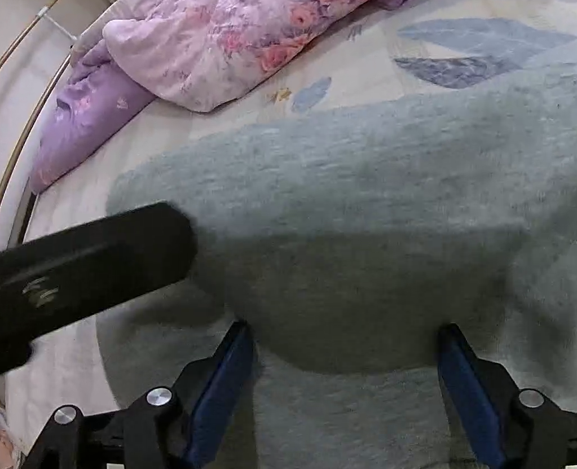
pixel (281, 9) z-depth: 444 millimetres
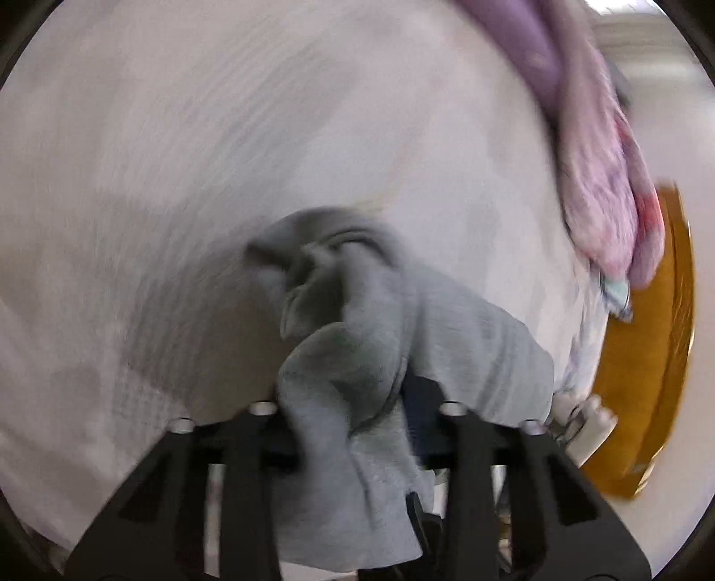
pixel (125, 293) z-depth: 113 millimetres
